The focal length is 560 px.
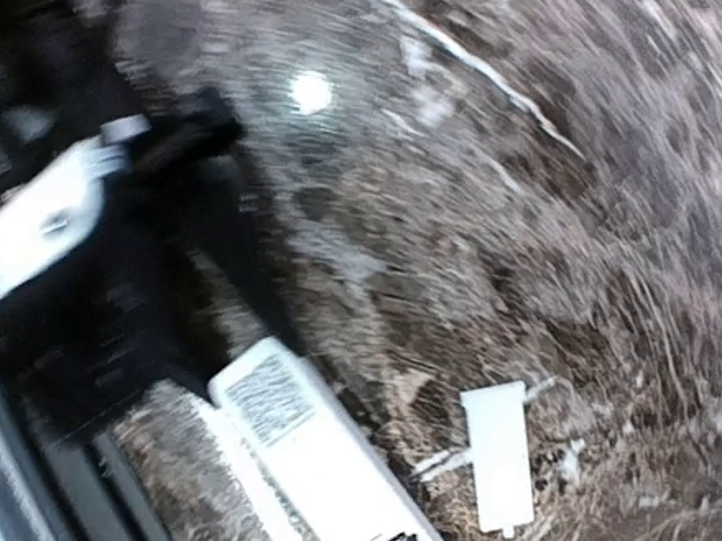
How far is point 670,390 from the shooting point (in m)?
0.224

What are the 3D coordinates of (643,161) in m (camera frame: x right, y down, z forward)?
(0.131, -0.050, 0.235)

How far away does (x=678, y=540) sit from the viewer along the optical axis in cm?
21.6

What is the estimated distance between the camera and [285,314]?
7.86 inches

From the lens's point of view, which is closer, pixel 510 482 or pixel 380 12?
pixel 510 482

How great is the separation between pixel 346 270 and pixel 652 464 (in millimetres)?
163

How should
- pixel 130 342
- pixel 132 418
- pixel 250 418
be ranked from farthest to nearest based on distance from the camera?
pixel 132 418, pixel 250 418, pixel 130 342

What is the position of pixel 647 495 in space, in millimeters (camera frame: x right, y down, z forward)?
(132, 98, 219)

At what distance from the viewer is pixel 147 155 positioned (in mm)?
152

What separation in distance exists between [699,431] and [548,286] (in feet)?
0.335

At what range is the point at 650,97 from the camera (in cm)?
23.9

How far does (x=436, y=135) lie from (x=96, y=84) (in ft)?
0.460

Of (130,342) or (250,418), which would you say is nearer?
(130,342)

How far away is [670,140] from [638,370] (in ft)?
0.352

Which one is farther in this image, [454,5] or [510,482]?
[454,5]

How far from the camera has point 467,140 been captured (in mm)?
237

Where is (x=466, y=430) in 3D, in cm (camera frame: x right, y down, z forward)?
(4.4, 6.5, 22.4)

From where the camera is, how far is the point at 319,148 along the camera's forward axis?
0.780 ft

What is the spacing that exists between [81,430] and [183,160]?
0.295ft

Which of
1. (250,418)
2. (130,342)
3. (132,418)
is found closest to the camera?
(130,342)

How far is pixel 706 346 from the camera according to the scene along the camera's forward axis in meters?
0.226

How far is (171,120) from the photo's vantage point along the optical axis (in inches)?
6.06

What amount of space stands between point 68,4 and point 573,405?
0.810ft
